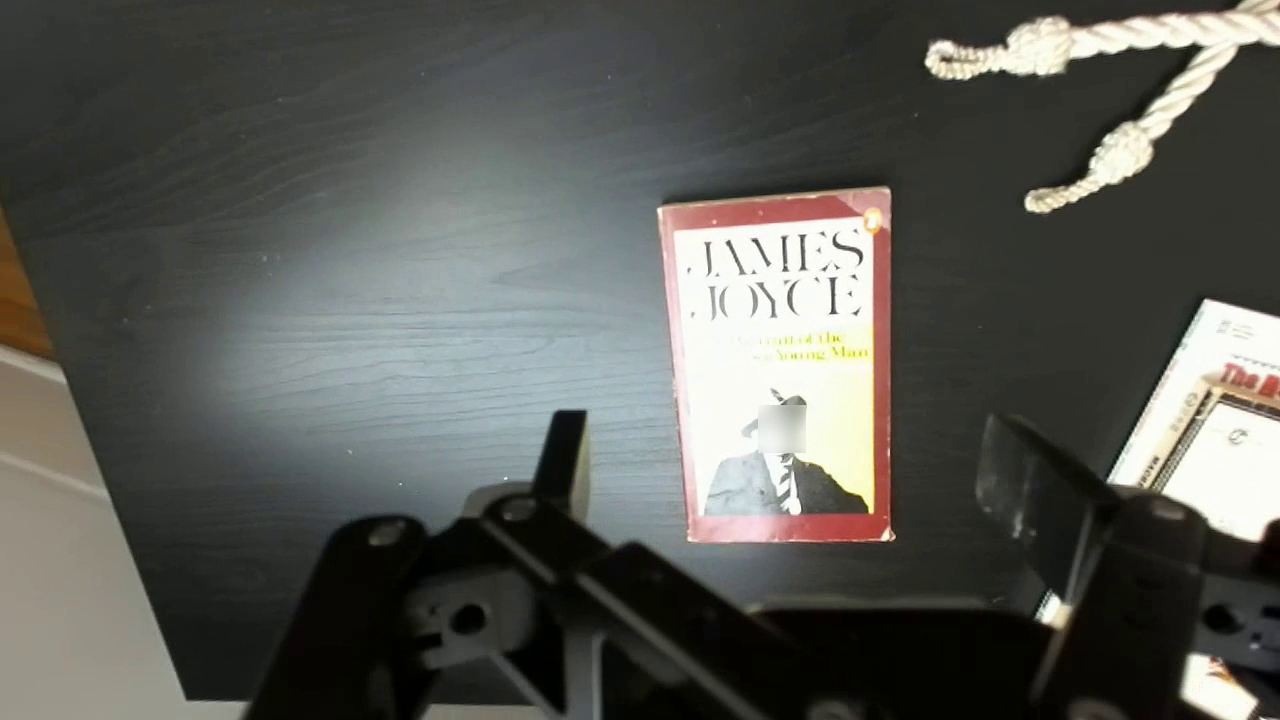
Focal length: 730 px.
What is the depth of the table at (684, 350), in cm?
39.1
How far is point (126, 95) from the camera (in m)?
0.375
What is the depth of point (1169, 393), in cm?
34.5
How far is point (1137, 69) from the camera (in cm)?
30.9
